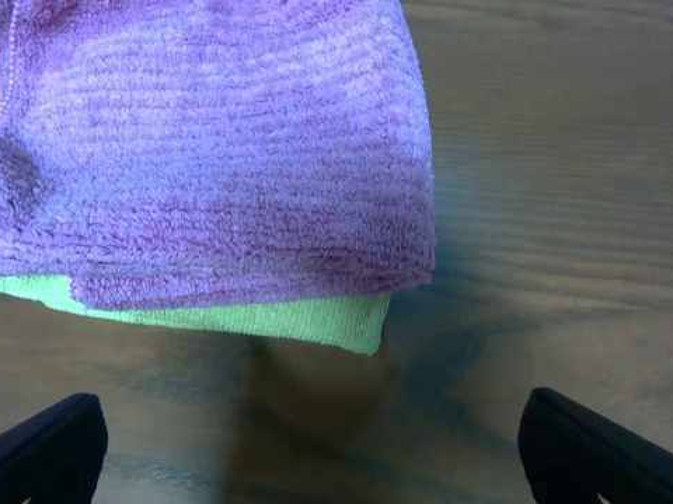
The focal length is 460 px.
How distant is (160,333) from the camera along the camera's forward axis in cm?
19.3

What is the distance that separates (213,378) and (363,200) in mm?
100

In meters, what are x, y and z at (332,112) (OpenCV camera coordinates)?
(-0.002, -0.051, 0.167)

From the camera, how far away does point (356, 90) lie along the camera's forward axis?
0.17 m

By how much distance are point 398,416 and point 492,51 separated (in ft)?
0.72

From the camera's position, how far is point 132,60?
17.0 centimetres

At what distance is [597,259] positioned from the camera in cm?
21.9

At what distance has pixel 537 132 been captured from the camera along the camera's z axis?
0.25 meters

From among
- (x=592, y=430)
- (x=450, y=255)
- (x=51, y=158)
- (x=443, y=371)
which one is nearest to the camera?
(x=592, y=430)

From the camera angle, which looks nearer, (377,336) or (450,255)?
(377,336)

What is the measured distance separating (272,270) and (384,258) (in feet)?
0.12

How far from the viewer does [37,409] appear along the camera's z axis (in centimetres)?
17.7

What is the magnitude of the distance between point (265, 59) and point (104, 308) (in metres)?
0.11

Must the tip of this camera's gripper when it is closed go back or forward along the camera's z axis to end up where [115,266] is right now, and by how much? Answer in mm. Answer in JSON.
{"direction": "forward", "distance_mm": 32}

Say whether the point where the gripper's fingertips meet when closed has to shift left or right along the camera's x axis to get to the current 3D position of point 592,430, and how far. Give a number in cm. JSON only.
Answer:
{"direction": "right", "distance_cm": 5.0}

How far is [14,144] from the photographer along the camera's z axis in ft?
0.50

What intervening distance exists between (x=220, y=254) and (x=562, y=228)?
170 mm

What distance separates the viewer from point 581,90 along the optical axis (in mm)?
266

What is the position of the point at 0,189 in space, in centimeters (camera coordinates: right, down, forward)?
(-9.4, -1.8, 12.0)

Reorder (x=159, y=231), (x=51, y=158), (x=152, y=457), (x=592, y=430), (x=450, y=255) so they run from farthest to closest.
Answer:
(x=450, y=255) > (x=152, y=457) > (x=51, y=158) > (x=159, y=231) > (x=592, y=430)

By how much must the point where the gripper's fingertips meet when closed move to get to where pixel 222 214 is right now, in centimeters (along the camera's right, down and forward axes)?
(-2.5, -4.5, 3.5)

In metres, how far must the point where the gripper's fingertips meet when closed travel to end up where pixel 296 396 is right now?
0.09

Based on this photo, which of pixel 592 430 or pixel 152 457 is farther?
pixel 152 457

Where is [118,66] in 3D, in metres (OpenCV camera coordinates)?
(-0.084, -0.072, 0.169)

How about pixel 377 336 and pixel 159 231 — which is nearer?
pixel 159 231

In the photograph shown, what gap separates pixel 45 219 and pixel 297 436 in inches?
4.72

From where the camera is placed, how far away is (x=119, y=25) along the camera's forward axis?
0.18m
